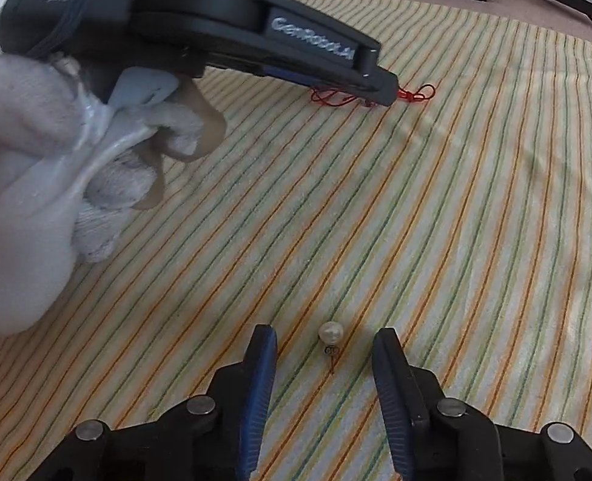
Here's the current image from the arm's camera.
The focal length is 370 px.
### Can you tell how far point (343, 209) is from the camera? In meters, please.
Approximately 0.160 m.

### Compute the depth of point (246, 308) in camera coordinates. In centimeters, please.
Approximately 14.1 cm.

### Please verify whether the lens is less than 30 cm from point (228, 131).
Yes.

